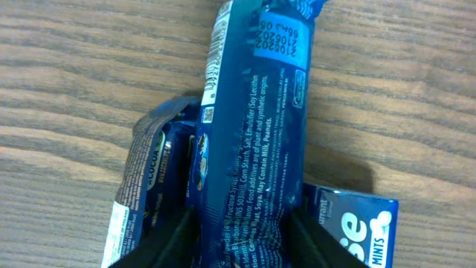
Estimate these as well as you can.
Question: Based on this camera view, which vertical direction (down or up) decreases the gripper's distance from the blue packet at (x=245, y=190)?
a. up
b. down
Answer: a

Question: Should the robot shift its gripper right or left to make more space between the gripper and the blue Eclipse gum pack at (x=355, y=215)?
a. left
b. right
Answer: a

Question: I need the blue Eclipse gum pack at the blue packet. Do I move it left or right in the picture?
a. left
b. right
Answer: a

